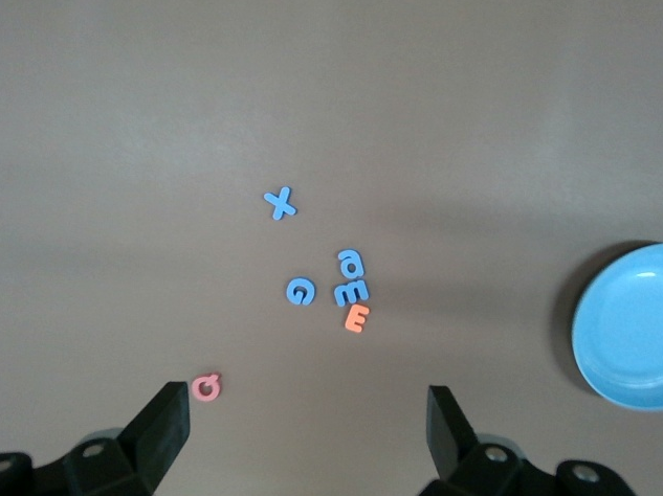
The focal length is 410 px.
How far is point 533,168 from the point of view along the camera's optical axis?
44.9 centimetres

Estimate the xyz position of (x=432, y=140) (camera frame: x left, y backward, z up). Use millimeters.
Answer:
(-110, -445, 118)

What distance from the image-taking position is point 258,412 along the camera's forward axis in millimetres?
499

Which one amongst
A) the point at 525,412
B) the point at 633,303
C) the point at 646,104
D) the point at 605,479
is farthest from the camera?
the point at 525,412

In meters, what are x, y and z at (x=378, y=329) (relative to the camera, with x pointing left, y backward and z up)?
(-0.056, -0.480, -0.096)

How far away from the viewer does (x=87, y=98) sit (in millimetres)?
440

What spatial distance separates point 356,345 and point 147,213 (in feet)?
0.938

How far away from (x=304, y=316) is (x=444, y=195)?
0.213 meters

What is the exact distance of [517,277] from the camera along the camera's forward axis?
0.469m

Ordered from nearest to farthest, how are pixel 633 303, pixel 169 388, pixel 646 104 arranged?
1. pixel 169 388
2. pixel 646 104
3. pixel 633 303

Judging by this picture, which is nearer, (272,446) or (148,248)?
(148,248)

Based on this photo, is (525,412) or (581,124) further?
(525,412)

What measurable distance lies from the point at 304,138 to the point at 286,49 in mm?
94

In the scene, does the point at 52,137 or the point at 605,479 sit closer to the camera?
the point at 605,479

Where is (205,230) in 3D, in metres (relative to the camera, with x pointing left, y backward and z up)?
(0.143, -0.462, 0.020)

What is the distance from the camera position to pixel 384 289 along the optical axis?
0.472 metres

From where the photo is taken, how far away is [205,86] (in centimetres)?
43.7

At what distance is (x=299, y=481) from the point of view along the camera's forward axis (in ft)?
1.686

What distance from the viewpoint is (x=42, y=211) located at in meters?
0.460

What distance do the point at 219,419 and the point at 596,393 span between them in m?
0.467

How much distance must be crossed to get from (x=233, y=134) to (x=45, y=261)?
26.5 centimetres

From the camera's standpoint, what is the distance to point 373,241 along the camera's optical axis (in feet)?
1.520

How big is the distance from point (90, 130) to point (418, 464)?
55.5 cm
